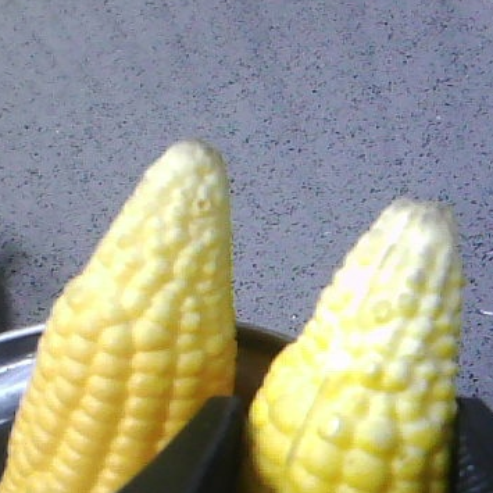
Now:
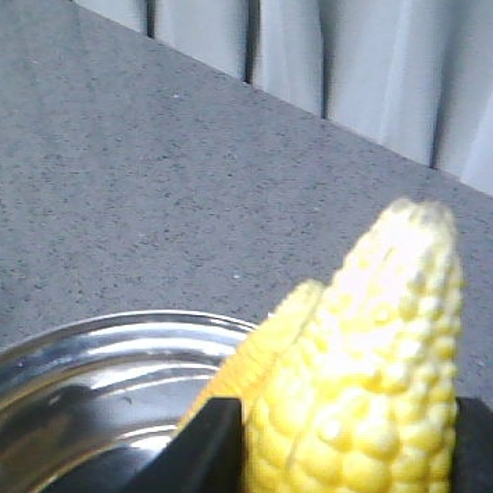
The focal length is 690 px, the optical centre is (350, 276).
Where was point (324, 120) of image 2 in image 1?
out of view
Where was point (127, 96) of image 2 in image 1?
[186, 15]
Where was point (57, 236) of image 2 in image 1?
[99, 207]
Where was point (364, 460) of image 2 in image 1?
moved
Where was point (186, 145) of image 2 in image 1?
[258, 61]
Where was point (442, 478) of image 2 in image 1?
moved
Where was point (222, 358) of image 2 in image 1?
hidden
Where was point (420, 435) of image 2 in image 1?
moved
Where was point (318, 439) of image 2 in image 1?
moved
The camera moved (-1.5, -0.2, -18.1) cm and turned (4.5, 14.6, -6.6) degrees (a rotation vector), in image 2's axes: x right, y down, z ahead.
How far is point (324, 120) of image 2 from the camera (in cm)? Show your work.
Same point in image 1: out of view, so can't triangulate
Estimated depth ≈ 65.9 cm
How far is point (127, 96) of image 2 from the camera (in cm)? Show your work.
Same point in image 1: (186, 15)
Lens distortion: small
Corrected for the turn = (186, 15) rotated by (-4.5, -14.6, 6.6) degrees = (24, 26)
Parallax in x = 24 - 127 = -103 px
Pixels from centre = 24 - 350 = -326 px
Depth = (focal length * move right - pixels from centre * move ahead) / parallax = (690 * (-1.5) - (-326) * (-18.1)) / (-103) = (-1035 - 5900.6) / (-103) = -6935.6 / (-103) = 67.3 cm
